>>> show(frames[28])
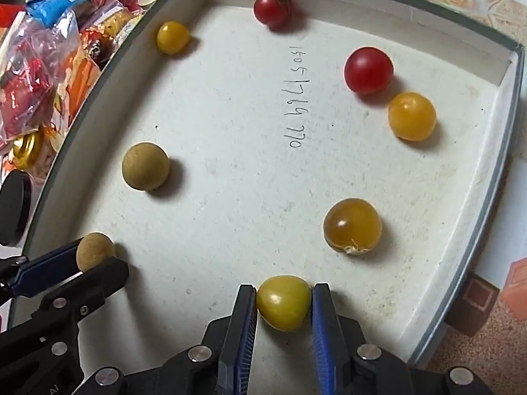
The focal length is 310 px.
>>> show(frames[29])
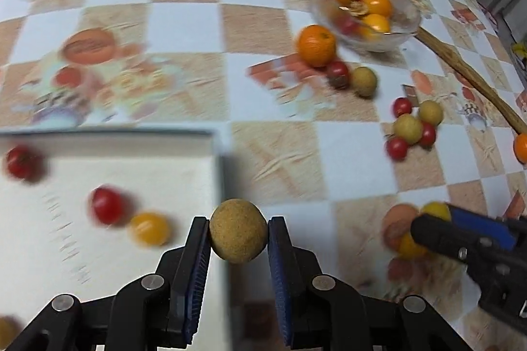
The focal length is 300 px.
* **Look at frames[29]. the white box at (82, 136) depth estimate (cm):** 16
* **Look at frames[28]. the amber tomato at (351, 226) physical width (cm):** 2
